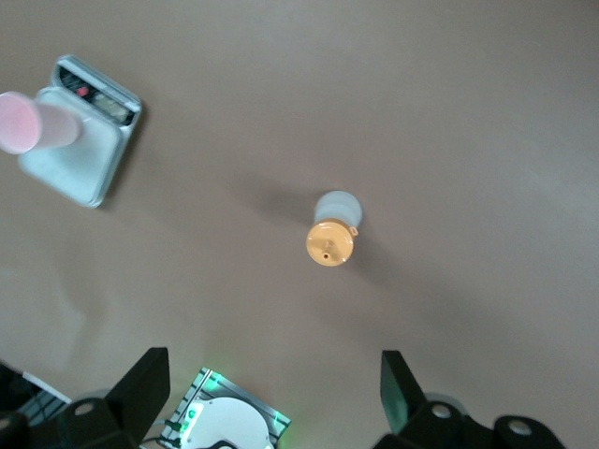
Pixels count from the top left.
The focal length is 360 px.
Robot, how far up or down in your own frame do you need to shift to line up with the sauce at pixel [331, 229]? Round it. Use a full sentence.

On the wrist cam picture, the sauce at pixel [331, 229] is away from where the fingers aim, vertically, by 0.03 m up.

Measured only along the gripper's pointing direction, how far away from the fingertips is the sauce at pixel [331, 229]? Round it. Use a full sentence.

The forward offset of the sauce at pixel [331, 229] from the gripper's fingertips along the tool axis is 0.25 m.

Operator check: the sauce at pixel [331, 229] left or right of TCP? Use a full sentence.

To reach the sauce at pixel [331, 229], the hand has to go right.

